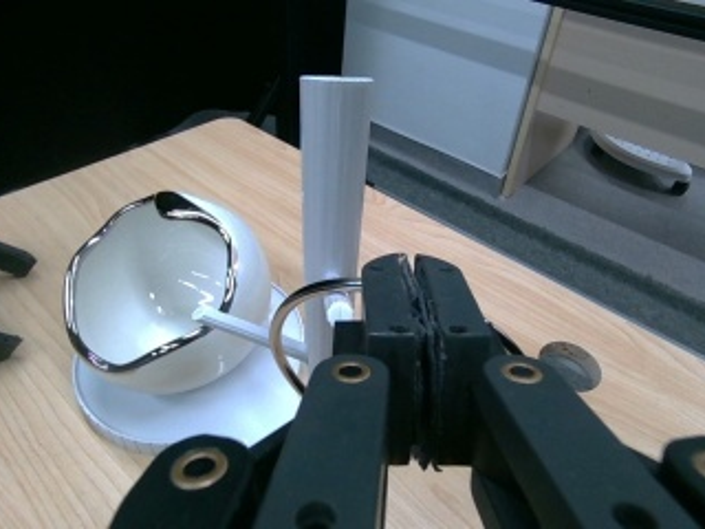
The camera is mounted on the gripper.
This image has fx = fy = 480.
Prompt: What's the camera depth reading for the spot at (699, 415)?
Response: around 0.35 m

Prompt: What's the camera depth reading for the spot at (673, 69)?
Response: around 1.15 m

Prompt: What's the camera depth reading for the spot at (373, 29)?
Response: around 1.67 m

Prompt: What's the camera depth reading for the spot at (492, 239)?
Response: around 1.51 m

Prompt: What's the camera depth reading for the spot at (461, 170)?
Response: around 1.70 m

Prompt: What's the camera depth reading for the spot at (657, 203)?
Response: around 1.67 m

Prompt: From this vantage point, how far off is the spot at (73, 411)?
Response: around 0.33 m

